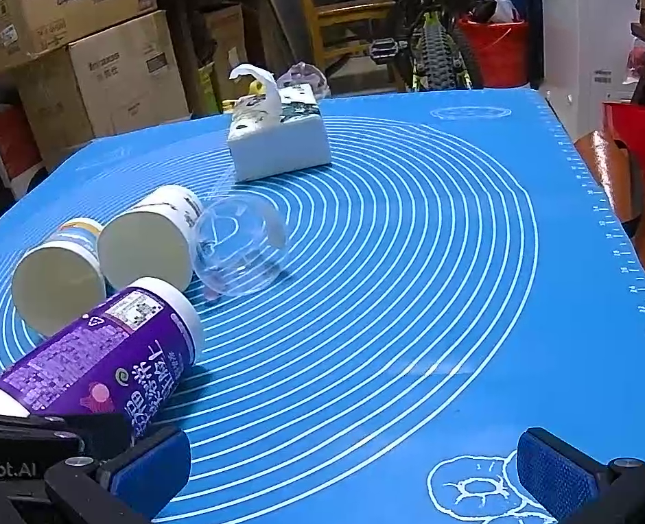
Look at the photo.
From where this photo was taken, how far away is the bicycle? In mm, please. Number only. -> 907
I need to know which of point (x=383, y=119) and point (x=508, y=138) is farther from the camera. -> point (x=383, y=119)
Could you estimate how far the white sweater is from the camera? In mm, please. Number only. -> No white sweater in this image
